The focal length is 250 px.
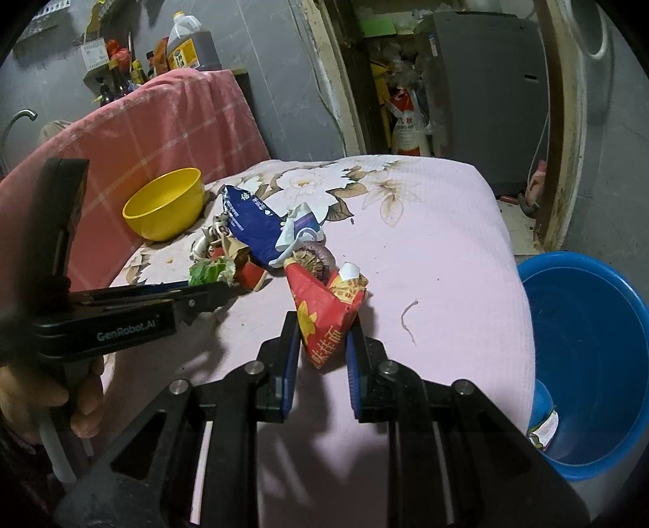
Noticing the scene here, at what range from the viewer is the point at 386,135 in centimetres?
137.0

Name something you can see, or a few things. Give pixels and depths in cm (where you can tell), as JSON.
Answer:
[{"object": "red noodle wrapper", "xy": [325, 313], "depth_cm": 10.3}, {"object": "blue packet", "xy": [544, 414]}]

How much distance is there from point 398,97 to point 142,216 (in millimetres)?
1474

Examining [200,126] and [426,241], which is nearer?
[426,241]

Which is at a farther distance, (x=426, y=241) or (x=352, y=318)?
(x=426, y=241)

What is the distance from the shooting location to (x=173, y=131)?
0.360m

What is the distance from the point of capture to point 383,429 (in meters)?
0.090

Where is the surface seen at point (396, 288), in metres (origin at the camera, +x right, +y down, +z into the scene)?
(0.045, 0.018, 0.142)

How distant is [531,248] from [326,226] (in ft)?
3.022

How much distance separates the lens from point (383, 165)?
256mm

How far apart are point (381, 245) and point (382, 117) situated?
143.3cm

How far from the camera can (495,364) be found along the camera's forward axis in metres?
0.093

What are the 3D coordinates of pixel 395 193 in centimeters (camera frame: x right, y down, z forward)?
(6.5, -5.7, 20.5)

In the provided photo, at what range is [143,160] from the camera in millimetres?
321

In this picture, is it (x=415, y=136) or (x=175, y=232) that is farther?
(x=415, y=136)

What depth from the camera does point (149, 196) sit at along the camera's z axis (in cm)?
34.6

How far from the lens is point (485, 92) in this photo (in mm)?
637
